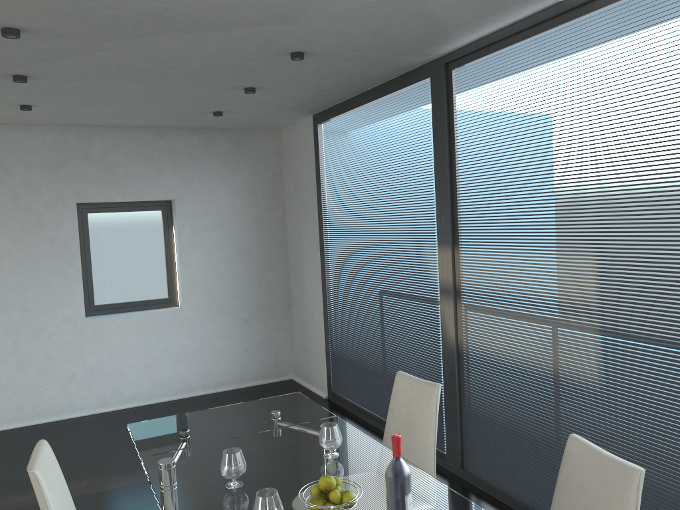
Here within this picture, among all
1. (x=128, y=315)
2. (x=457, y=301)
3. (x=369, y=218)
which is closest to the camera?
(x=457, y=301)

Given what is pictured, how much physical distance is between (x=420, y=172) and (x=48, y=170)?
3490mm

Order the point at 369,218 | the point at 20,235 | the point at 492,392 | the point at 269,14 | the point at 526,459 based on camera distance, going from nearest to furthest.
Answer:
the point at 269,14 < the point at 526,459 < the point at 492,392 < the point at 369,218 < the point at 20,235

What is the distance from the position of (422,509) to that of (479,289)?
1827mm

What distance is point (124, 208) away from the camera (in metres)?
5.85

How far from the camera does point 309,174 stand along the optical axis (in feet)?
18.6

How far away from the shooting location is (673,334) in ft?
7.98

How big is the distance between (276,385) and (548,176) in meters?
4.07

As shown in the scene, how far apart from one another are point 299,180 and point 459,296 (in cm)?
270

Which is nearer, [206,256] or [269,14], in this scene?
[269,14]

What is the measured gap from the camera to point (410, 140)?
4093 mm

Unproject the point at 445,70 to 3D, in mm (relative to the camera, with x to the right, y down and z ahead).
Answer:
(659, -1157, 3685)

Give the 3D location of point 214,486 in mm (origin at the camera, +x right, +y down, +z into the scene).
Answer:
(-470, 869, 2211)

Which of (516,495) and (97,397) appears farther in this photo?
(97,397)

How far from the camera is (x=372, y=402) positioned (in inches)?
191

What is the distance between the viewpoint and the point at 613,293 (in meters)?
2.67

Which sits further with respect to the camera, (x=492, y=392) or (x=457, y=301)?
(x=457, y=301)

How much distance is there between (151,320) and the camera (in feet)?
19.0

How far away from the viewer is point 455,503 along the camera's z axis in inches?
78.3

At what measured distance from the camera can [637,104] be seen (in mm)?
2530

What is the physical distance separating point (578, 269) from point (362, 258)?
7.20 ft

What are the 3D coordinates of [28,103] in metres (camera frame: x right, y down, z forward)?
(-2.32, -1.13, 4.40)

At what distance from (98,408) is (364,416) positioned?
259cm
